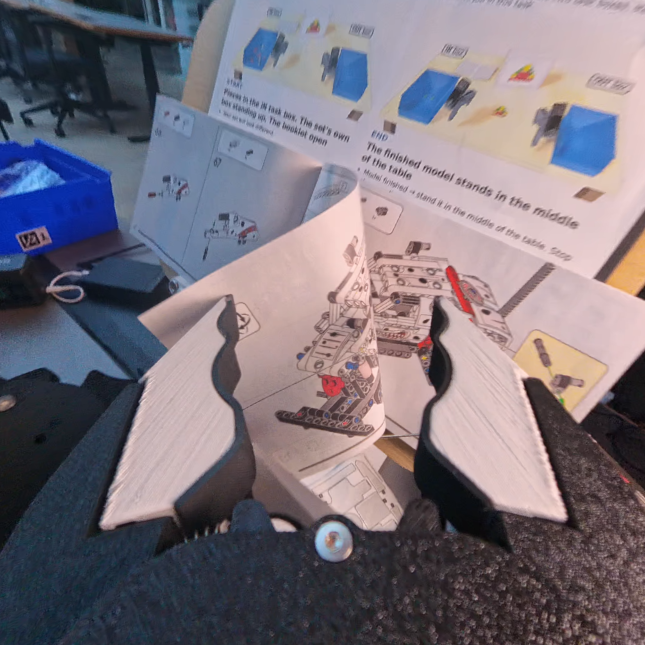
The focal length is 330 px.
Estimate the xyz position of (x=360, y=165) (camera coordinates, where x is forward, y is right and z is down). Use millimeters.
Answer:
(200, 24, -94)

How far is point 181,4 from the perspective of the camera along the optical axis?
4.57 metres

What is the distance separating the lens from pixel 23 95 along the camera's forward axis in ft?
10.85

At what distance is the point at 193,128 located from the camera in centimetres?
27.1

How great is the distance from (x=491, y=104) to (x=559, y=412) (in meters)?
0.16

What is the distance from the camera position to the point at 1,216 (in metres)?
0.49

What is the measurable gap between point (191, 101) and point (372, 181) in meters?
0.19

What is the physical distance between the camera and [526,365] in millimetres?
158

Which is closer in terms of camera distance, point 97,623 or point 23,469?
point 97,623

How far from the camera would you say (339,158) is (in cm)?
20.7

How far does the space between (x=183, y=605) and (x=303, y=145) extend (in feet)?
0.77

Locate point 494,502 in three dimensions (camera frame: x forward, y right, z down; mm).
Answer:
(59, 32, 33)

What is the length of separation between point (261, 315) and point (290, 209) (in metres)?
0.10

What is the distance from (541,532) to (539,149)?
0.539ft

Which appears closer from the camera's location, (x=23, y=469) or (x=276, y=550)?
(x=276, y=550)

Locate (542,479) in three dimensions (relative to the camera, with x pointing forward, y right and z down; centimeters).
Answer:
(6.2, 4.4, 3.1)

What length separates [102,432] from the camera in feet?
0.25

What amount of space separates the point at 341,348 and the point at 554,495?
0.12 metres

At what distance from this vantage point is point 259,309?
0.15m

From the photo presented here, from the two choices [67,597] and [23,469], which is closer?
[67,597]

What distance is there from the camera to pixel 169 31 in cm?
274.8
